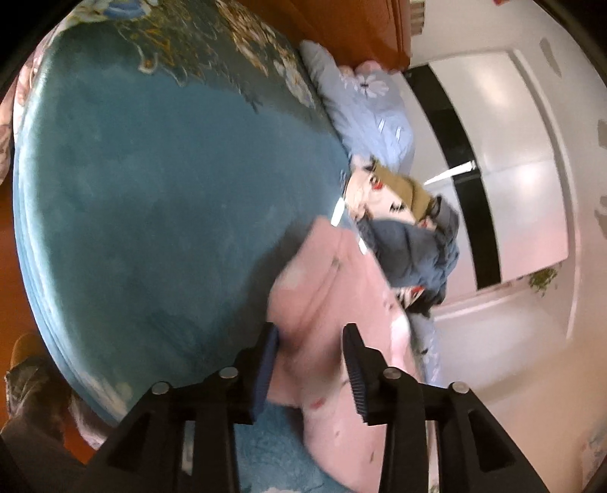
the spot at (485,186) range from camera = 145.0 cm.
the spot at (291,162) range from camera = 30.5 cm.
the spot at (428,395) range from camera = 6.8 cm.
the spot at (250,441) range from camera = 12.4 cm.
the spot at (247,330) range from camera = 15.8 cm.
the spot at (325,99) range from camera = 64.1 cm.
